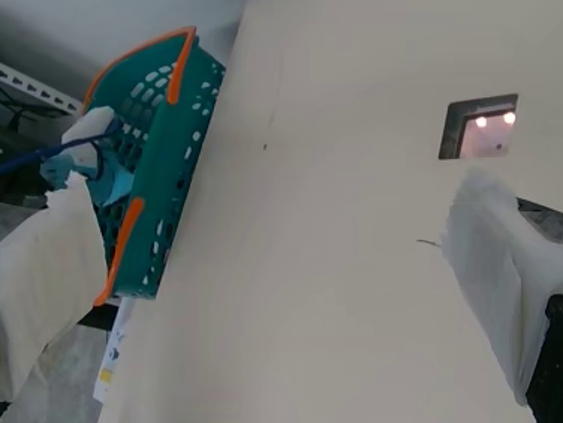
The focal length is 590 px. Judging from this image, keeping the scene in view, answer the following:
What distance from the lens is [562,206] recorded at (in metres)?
0.384

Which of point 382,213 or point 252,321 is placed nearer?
point 382,213

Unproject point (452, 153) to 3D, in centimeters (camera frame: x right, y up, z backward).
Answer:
(13.7, 4.6, -46.3)

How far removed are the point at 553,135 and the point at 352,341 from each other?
220mm

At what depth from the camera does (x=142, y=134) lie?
0.954 metres

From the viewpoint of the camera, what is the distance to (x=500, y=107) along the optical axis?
0.444m

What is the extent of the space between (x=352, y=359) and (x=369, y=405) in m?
0.040

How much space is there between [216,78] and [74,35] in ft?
1.524

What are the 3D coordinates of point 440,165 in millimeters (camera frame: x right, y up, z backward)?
(128, 37, -468)

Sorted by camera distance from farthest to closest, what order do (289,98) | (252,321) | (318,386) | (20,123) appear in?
(20,123), (289,98), (252,321), (318,386)

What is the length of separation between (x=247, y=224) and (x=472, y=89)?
27.2 cm

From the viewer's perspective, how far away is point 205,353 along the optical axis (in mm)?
610

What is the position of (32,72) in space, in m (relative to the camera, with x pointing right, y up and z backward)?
(-0.559, 0.311, -1.345)

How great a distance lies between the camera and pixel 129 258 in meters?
0.710

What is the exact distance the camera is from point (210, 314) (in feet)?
2.056

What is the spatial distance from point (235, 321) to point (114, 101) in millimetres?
498

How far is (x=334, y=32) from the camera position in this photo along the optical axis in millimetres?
624

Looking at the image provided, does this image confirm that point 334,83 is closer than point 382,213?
No

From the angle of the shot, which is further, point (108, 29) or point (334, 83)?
point (108, 29)

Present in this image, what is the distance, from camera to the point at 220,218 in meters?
0.667

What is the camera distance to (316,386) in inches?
19.21

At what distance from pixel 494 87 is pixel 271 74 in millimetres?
298

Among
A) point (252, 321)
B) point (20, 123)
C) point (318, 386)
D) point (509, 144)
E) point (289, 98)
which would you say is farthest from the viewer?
point (20, 123)
